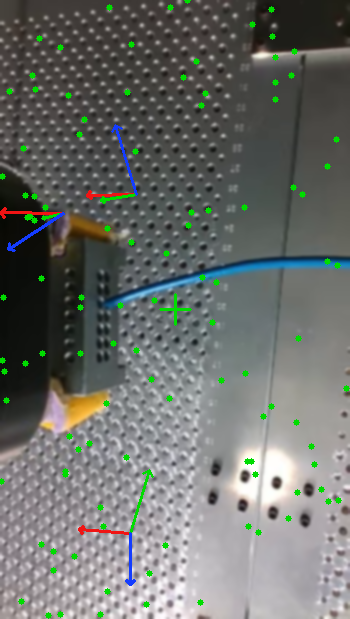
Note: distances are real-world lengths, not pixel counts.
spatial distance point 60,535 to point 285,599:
25.1 cm.
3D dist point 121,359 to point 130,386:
3.0 cm.
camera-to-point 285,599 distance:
43.1 cm.
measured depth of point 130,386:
48.0 cm.
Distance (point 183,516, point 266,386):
16.5 cm.
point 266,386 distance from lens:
43.5 cm.
